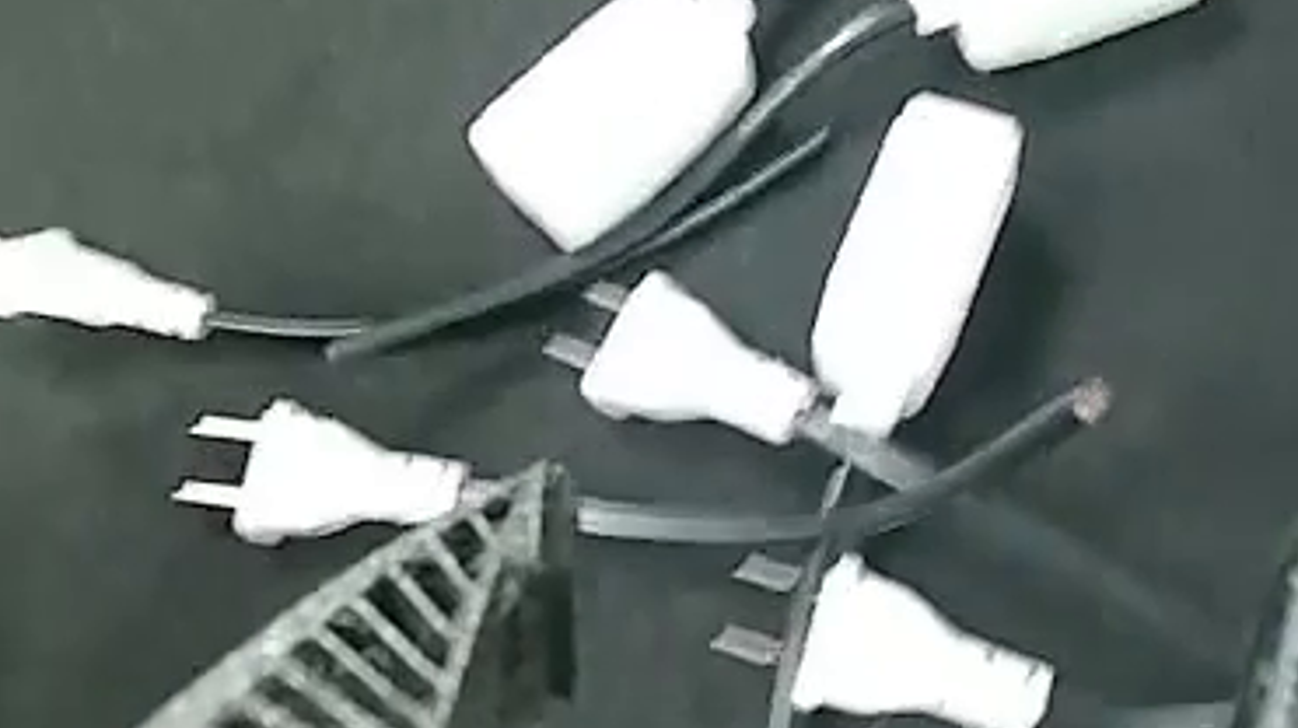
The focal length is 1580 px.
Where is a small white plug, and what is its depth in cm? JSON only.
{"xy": [316, 477], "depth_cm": 28.2}
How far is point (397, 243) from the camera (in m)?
0.309
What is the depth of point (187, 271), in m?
0.315
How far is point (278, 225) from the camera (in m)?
0.315
